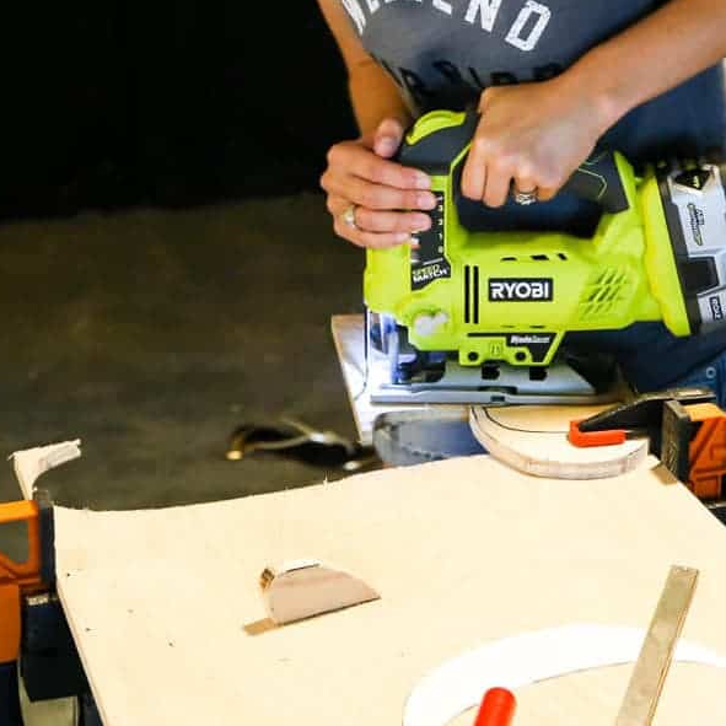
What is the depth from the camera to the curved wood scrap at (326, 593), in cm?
108.8
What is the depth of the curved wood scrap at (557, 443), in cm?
127.3
